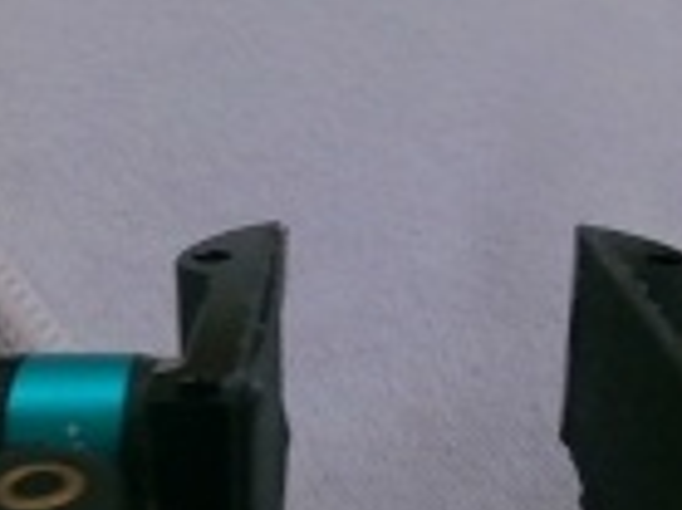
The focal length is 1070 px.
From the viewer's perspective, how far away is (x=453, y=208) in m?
0.188

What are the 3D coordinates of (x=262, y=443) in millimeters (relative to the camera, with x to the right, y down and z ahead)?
(-6, 14, 78)

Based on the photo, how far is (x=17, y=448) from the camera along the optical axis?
0.078m

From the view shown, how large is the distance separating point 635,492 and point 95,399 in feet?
0.144

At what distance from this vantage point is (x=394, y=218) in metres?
0.183

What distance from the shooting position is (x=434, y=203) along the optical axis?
18.8cm

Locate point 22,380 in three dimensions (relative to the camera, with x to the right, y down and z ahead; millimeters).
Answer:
(-24, 10, 81)

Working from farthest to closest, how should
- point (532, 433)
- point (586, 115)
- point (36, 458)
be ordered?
point (586, 115) > point (532, 433) > point (36, 458)

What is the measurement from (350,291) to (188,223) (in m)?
0.028

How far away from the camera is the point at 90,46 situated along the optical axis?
0.646ft

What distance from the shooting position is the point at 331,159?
7.48 inches

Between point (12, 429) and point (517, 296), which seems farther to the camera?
point (517, 296)

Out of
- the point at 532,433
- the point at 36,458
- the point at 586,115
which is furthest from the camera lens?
the point at 586,115

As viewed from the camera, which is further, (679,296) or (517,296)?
(517,296)

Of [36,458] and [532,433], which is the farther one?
[532,433]

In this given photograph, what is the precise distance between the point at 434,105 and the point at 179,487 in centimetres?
14.5

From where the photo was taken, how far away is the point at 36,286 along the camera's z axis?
0.508ft

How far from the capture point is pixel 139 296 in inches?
6.22

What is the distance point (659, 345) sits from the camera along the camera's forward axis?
8.3 cm

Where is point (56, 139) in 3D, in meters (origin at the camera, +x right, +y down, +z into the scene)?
(-0.048, -0.019, 0.177)

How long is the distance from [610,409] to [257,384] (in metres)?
0.035

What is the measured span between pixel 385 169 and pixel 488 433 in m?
0.057

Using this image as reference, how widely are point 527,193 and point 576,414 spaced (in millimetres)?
96
